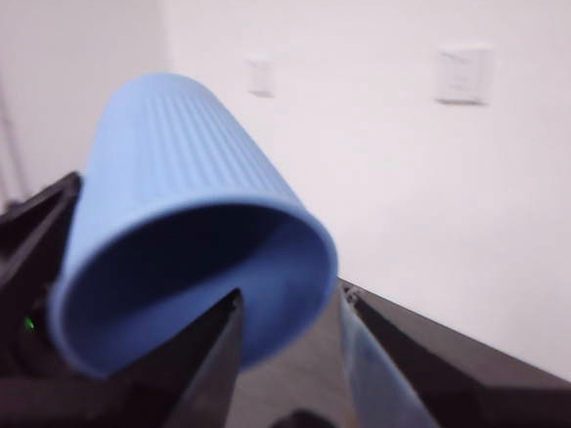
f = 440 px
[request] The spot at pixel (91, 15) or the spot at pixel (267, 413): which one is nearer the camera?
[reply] the spot at pixel (267, 413)
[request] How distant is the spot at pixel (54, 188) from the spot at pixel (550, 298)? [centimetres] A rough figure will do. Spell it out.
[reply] seventy-nine centimetres
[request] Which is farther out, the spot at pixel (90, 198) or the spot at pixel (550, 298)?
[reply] the spot at pixel (550, 298)
